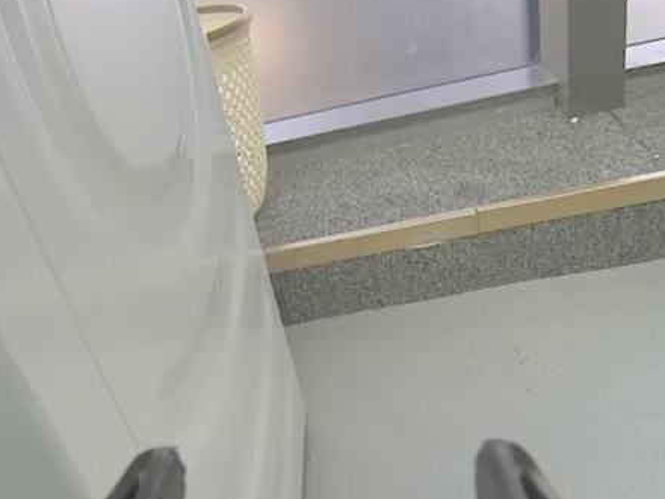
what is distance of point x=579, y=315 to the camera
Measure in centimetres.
92.5 centimetres
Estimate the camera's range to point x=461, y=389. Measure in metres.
0.842 metres
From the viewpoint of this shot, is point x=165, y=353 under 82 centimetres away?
yes
